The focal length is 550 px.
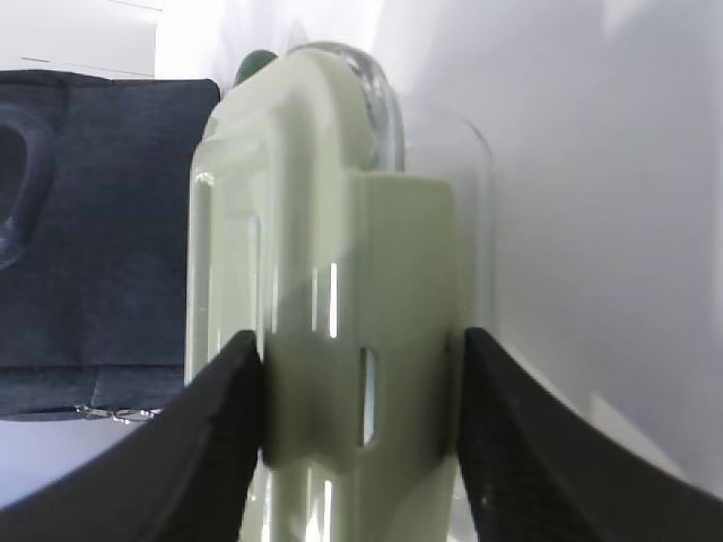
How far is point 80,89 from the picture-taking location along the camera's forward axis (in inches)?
15.97

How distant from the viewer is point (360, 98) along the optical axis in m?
0.101

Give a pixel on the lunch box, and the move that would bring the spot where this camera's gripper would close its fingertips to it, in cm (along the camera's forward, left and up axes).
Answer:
(329,283), offset (-2.3, 0.5, 1.9)

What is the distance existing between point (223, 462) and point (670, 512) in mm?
59

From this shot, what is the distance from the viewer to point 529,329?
0.442 ft

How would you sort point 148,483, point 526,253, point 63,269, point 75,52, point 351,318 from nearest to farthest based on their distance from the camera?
point 148,483 → point 351,318 → point 526,253 → point 63,269 → point 75,52

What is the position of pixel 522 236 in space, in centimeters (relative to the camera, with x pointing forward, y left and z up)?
(13.7, -3.9, 0.3)

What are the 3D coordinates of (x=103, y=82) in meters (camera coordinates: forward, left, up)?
(0.417, 0.195, 0.125)

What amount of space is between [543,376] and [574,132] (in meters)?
0.056

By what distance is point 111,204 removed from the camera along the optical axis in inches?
13.85

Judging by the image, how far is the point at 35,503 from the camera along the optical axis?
0.062 m

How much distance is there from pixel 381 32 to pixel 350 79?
11.0cm

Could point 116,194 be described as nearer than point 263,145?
No

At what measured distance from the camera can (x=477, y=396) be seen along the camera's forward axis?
9.8 centimetres

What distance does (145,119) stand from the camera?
39.6 centimetres

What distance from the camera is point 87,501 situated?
6.2 cm

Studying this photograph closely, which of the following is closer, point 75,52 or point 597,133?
point 597,133
